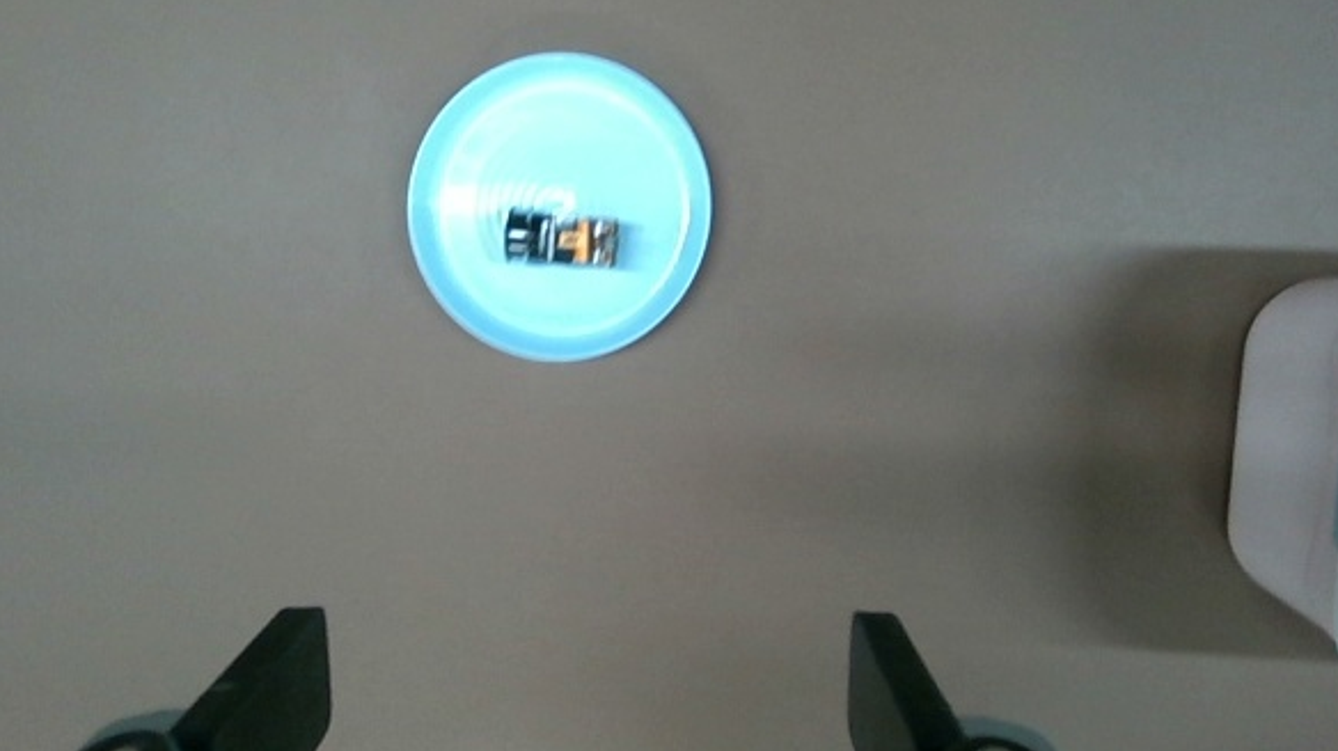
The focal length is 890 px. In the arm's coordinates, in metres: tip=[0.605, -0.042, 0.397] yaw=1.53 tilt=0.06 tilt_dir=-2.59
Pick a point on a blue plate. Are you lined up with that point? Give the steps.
Blue plate: pixel (562, 133)
Where the gripper would land: (652, 401)
Gap right in the image ≈ -0.053 m
Gap up in the image ≈ 0.169 m
Image right, in the arm's axes = (cos(yaw), sin(yaw)) = (cos(1.53), sin(1.53)) = (0.041, 0.999)
Image up, in the arm's axes = (-sin(yaw), cos(yaw)) = (-0.999, 0.041)
Move = gap right × image right + gap up × image up = -0.053 × (0.041, 0.999) + 0.169 × (-0.999, 0.041) = (-0.171, -0.046) m
New position = tip + move = (0.605, -0.042) + (-0.171, -0.046) = (0.434, -0.088) m
Distance to move = √((-0.171)² + (-0.046)²) = 0.177 m
Lined up (within 0.02 m)? 0.177 ≥ 0.02, so no
